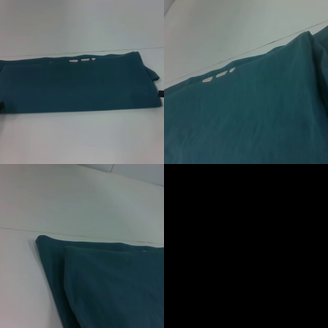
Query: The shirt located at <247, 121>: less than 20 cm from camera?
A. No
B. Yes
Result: A
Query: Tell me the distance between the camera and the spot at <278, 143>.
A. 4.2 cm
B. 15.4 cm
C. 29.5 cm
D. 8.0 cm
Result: C
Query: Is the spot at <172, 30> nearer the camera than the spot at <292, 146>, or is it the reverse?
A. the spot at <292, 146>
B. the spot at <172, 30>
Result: A
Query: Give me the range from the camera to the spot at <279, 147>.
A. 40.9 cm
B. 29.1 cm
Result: B
